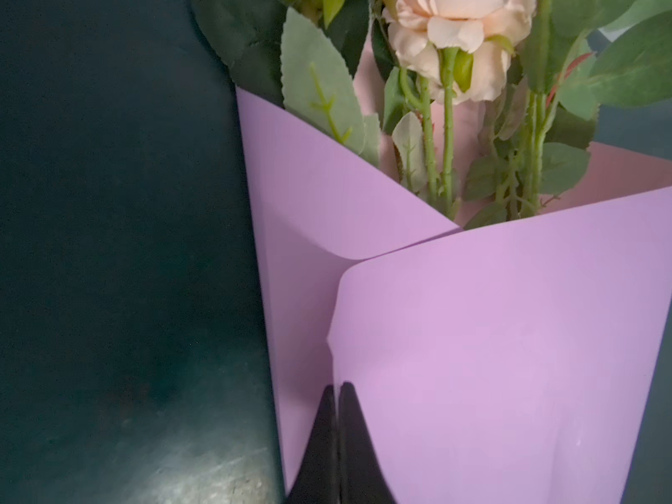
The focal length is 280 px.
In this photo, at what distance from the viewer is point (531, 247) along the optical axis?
0.400 feet

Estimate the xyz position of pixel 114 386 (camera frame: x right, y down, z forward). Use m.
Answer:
(-0.081, 0.046, 0.105)

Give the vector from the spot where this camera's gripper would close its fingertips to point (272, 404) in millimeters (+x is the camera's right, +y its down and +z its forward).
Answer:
(-29, 16, 34)

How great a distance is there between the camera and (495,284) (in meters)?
0.12

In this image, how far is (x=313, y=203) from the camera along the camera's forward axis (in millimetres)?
111

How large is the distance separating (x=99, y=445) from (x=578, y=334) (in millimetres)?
214

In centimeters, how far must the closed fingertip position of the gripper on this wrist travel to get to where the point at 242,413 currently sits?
5.2

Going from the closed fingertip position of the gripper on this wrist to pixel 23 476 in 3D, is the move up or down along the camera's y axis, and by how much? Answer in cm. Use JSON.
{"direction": "down", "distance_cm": 2.0}

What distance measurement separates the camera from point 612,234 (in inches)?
5.22

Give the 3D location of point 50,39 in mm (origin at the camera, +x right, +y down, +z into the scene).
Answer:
(-99, -69, 97)

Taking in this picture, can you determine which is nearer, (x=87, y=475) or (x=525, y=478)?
(x=87, y=475)

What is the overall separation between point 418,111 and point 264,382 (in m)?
0.15

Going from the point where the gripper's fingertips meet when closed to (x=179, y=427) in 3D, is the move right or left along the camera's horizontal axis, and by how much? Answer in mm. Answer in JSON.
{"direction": "left", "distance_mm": 62}

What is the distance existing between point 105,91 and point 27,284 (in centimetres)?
6.8

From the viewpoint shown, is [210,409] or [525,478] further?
[525,478]

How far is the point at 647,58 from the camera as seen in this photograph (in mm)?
116

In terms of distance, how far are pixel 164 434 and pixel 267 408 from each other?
0.04 metres

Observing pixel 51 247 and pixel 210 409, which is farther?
pixel 210 409

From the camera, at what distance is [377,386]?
0.401ft

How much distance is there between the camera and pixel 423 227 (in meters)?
0.11

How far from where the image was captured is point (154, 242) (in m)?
0.11

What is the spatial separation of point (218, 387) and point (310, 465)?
7.0cm

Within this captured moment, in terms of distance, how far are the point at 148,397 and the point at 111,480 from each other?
2.7 cm

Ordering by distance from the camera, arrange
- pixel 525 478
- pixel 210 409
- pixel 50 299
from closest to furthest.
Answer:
pixel 50 299 → pixel 210 409 → pixel 525 478

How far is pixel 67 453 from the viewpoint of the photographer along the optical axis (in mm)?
99

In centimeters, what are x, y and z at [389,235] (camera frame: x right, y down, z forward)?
(2.1, -0.6, 11.1)

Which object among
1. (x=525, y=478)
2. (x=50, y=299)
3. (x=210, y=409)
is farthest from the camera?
(x=525, y=478)
